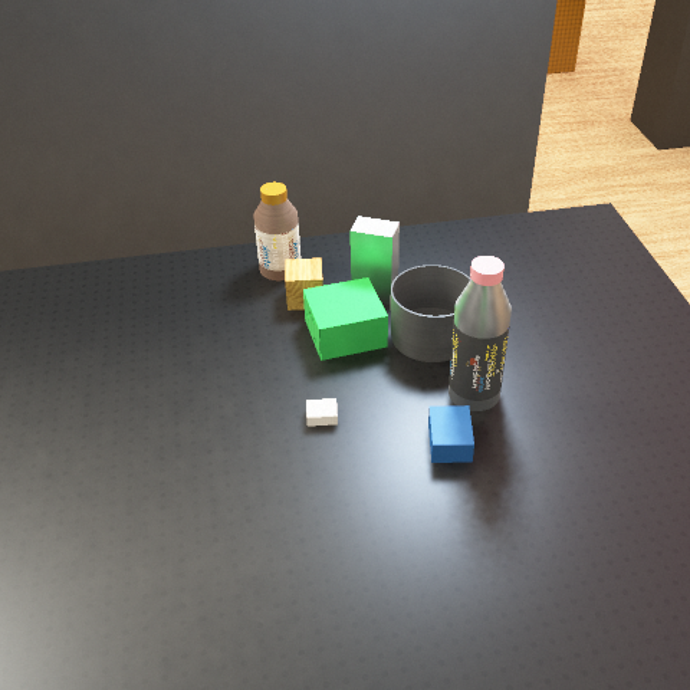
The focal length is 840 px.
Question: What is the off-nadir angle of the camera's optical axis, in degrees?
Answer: 49°

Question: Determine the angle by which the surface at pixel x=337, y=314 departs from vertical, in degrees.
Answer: 90°

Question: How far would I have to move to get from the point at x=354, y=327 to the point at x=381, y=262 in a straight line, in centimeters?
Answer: 9.6cm

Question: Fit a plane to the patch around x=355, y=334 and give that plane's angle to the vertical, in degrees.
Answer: 0°

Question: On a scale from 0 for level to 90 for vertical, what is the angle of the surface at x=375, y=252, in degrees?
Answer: 90°

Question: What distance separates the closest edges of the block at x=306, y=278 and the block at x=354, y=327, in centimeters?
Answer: 1.4cm

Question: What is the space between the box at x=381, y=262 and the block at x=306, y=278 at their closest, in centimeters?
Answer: 3.3cm

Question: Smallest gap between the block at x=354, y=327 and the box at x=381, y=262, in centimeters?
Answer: 1.1cm

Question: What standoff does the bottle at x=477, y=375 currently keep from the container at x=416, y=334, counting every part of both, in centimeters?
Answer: 2.8cm

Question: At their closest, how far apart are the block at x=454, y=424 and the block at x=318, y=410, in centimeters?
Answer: 9.1cm

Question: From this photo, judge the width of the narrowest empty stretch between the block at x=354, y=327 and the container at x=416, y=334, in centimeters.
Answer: 0.7cm

